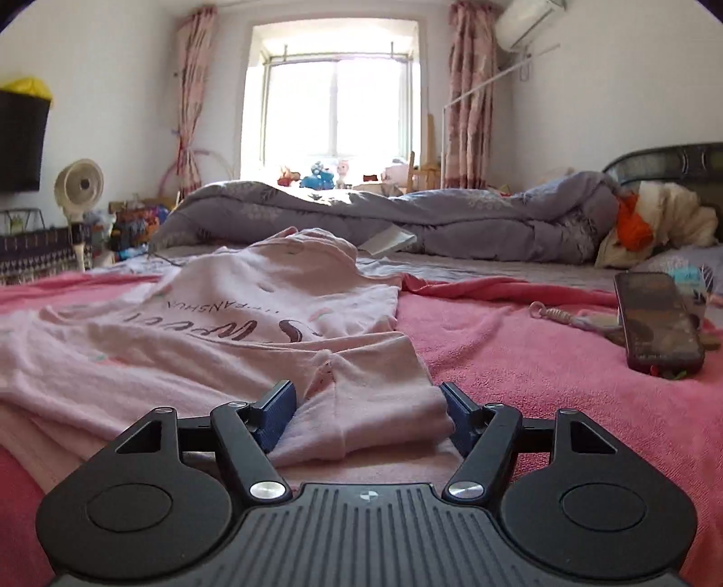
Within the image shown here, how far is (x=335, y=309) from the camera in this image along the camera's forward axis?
0.313m

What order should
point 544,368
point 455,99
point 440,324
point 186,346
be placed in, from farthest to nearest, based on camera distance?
point 455,99 → point 440,324 → point 544,368 → point 186,346

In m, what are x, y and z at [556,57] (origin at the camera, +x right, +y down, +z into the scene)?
(1.197, -1.622, 1.434)

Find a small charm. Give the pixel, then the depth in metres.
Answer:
(561, 314), 0.350 metres

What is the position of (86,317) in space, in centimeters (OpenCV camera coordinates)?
(-27.6, 0.5, 24.5)

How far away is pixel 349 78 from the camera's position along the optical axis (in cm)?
274.0

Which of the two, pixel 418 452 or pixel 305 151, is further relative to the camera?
pixel 305 151

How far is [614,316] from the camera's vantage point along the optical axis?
346 mm

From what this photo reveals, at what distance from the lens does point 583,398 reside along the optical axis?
14.8 cm

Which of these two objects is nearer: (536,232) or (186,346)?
(186,346)

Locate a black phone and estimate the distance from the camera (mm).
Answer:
(655, 321), 226 mm

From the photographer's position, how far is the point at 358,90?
9.132ft

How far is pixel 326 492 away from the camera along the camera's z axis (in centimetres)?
5.6

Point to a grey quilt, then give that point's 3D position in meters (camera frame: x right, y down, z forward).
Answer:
(429,221), at (0.188, -0.277, 1.005)

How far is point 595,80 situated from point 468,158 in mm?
1068

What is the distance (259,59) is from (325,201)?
99.79 inches

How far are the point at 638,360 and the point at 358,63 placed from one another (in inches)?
138.95

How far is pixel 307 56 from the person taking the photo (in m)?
2.604

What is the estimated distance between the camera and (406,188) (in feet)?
7.785

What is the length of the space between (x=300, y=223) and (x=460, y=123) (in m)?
1.735

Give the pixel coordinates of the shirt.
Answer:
(204, 334)
